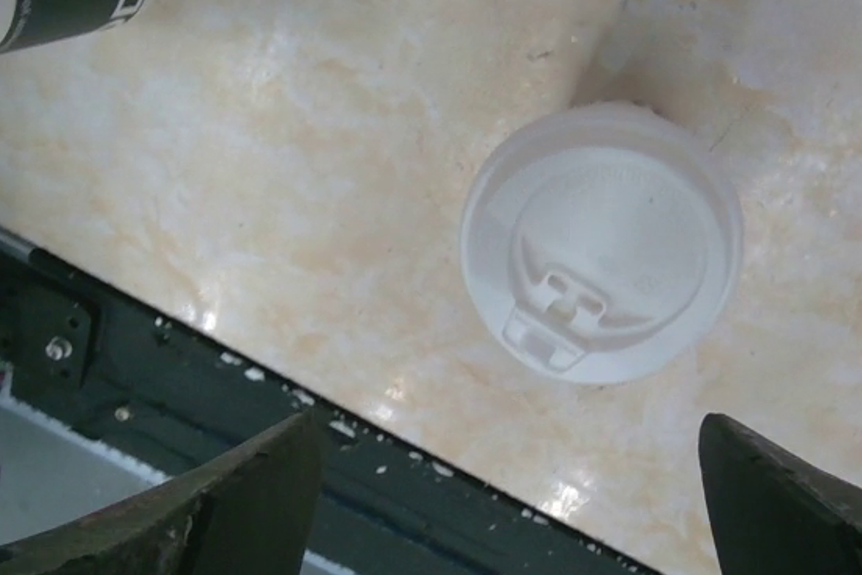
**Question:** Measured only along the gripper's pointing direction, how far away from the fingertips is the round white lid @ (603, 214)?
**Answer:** 2.8 inches.

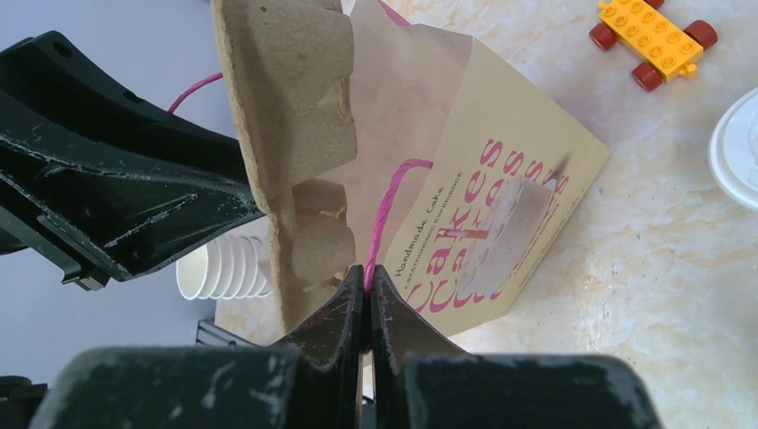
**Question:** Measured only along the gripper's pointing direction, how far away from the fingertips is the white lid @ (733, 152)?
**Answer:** 4.2 inches.

